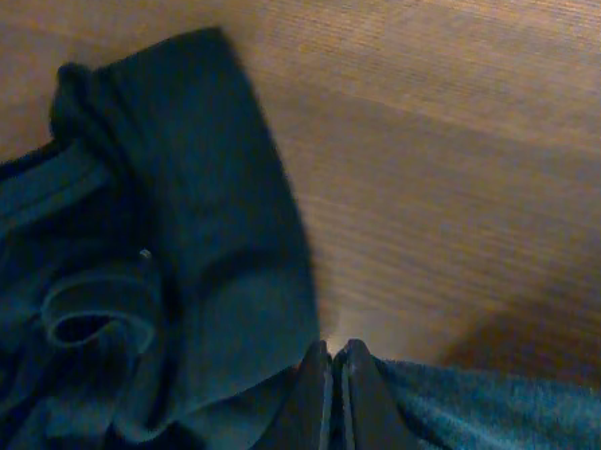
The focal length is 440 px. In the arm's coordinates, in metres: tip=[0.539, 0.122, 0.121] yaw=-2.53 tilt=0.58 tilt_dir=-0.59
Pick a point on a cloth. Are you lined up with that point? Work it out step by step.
Cloth: pixel (116, 321)
Going straight down, the gripper lands at: (397, 296)
Error right in the picture: about -0.115 m
Error up in the picture: about -0.009 m
Picture right, in the arm's axes = (cos(yaw), sin(yaw)) = (cos(-2.53), sin(-2.53)) = (-0.819, -0.574)
Picture up, in the arm's axes = (-sin(yaw), cos(yaw)) = (0.574, -0.819)
Move = error right * picture right + error up * picture up = -0.115 * (-0.819, -0.574) + (-0.009) * (0.574, -0.819) = (0.089, 0.073) m
New position = tip + move = (0.539, 0.122) + (0.089, 0.073) = (0.628, 0.195) m
Distance to move = sqrt(0.089^2 + 0.073^2) = 0.115 m
Lined up (within 0.02 m)? 0.115 >= 0.02, so no
